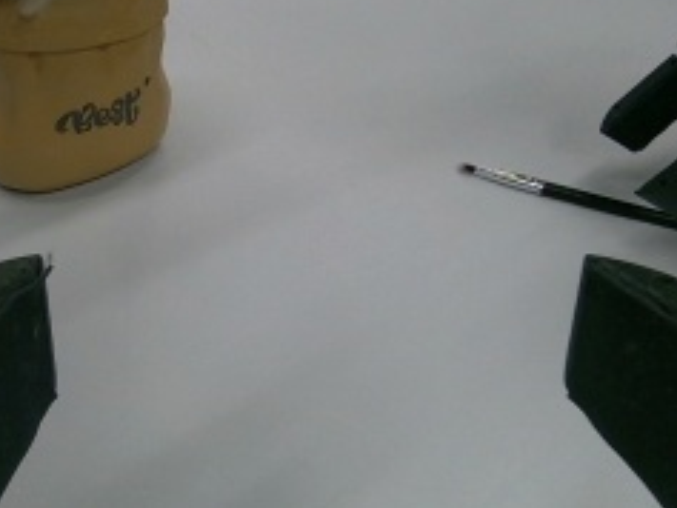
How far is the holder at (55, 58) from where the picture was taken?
I'd say 191 mm.
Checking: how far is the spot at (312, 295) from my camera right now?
Somewhere near 222 mm.
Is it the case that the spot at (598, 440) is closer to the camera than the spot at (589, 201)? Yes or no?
yes
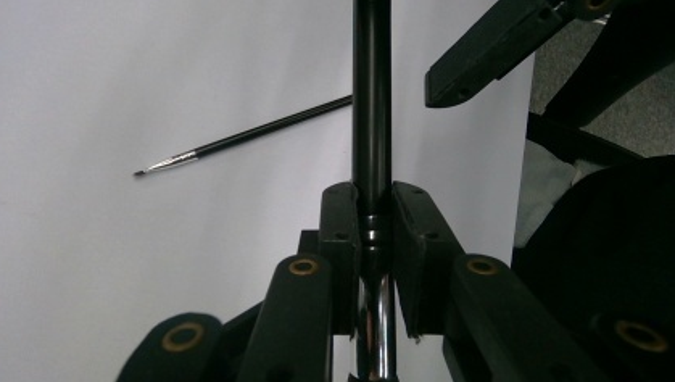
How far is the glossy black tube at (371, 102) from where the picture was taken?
I'd say 87 mm.
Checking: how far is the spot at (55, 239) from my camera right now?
Somewhere near 185 mm.
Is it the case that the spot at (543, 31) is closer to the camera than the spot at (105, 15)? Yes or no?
yes
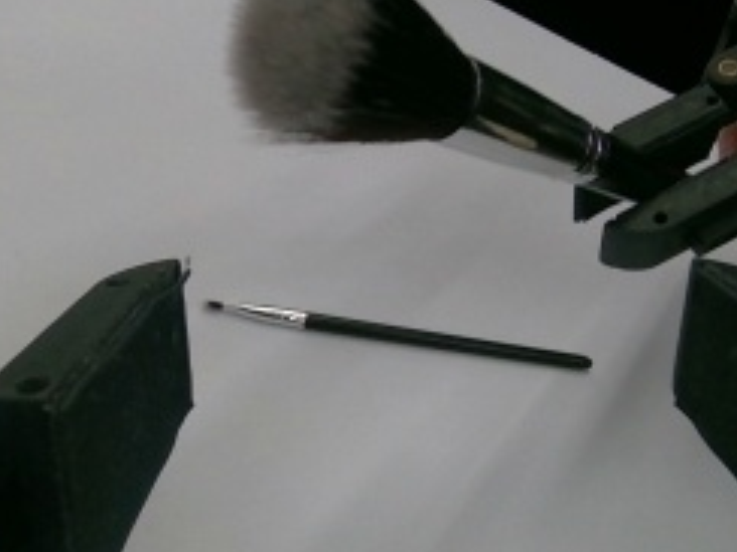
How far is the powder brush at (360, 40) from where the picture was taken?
I'd say 75 mm.
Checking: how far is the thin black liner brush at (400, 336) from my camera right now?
Somewhere near 246 mm.
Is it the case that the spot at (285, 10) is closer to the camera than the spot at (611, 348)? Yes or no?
yes
